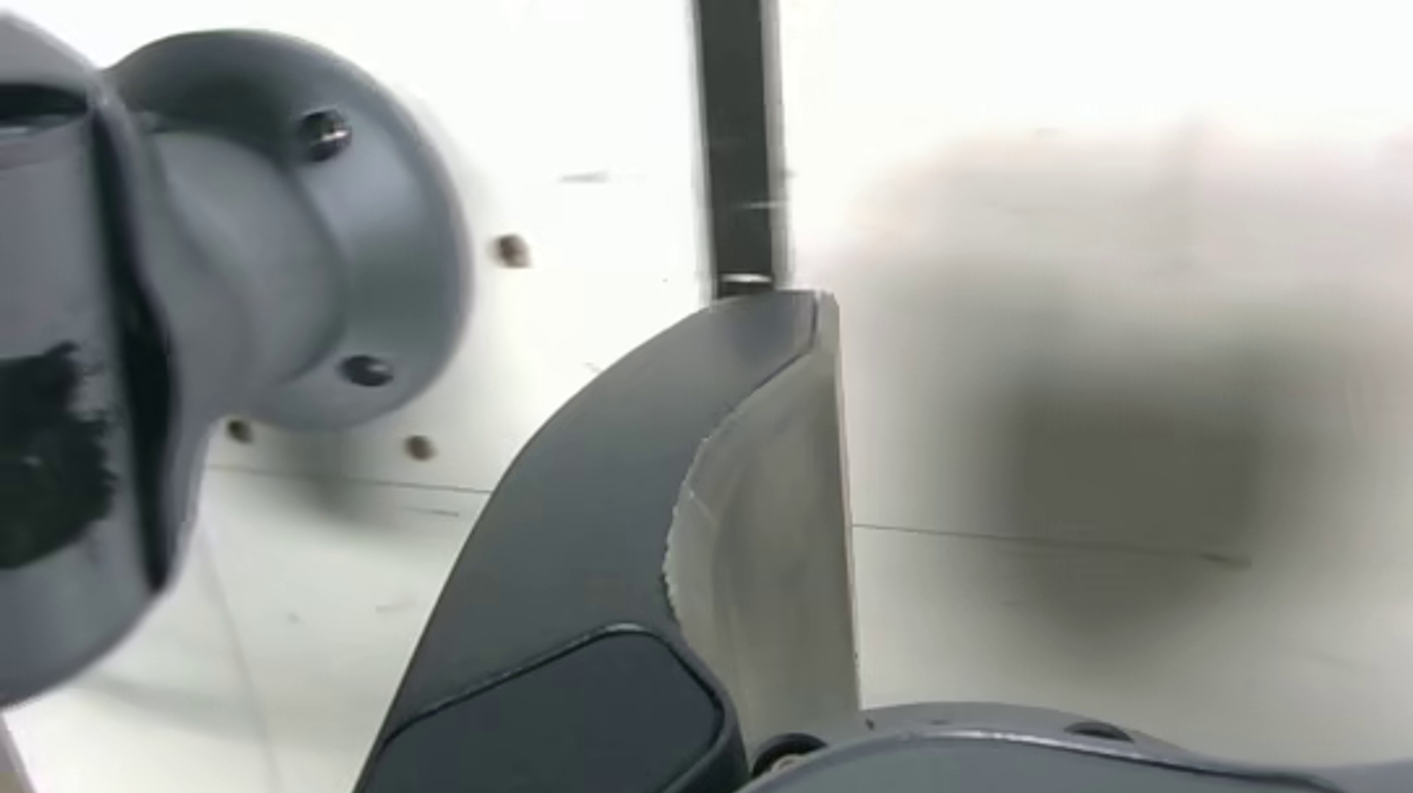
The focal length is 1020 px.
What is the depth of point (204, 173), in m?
0.222
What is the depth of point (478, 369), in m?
0.277
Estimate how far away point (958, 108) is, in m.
0.229
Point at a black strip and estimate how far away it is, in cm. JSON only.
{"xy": [733, 6], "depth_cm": 22.8}
